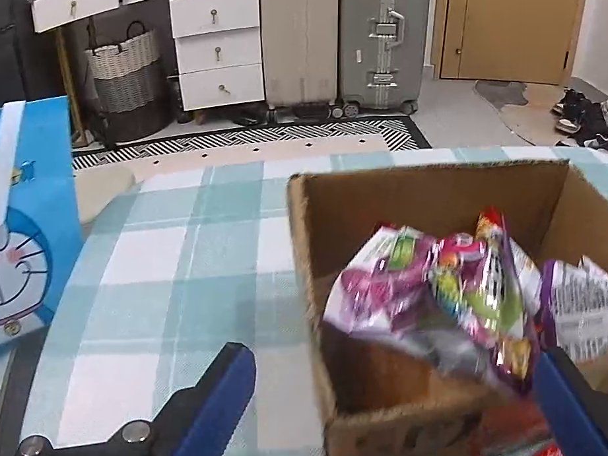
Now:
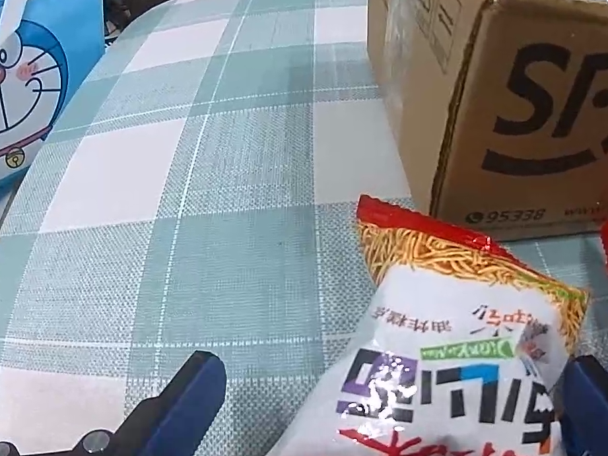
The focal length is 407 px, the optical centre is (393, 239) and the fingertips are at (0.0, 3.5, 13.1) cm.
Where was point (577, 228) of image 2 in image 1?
out of view
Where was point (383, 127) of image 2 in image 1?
[310, 377]
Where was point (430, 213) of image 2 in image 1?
out of view
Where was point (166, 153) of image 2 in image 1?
[147, 390]
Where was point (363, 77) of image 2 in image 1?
[297, 316]
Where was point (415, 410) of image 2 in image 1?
out of view
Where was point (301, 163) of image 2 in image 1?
[247, 415]
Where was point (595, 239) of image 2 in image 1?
out of view
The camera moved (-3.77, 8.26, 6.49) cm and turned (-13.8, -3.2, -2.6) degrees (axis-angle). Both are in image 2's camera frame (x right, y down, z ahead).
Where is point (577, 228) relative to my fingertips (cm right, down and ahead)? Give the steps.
In image 1: out of view, so can't triangulate
Depth: about 16.0 cm
Right of the camera: about 7.8 cm
Down from the camera: about -0.5 cm
From the fingertips = (right, down, depth) - fingertips = (7.8, -0.5, 16.0) - (0.0, 3.5, 13.1) = (7.8, -4.0, 2.9) cm
Between the fingers? no
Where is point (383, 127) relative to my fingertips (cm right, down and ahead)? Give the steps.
In image 1: (310, 377)
Lens distortion: too large to triangulate
Depth: about 20.4 cm
Right of the camera = (x - centre x) * depth / focal length = (383 - 393) * 20.4 / 407 = -0.5 cm
Down from the camera = (y - centre y) * depth / focal length = (127 - 239) * 20.4 / 407 = -5.6 cm
From the fingertips = (right, down, depth) - fingertips = (-0.5, -5.6, 20.4) - (0.0, 3.5, 13.1) = (-0.5, -9.1, 7.3) cm
Between the fingers? no
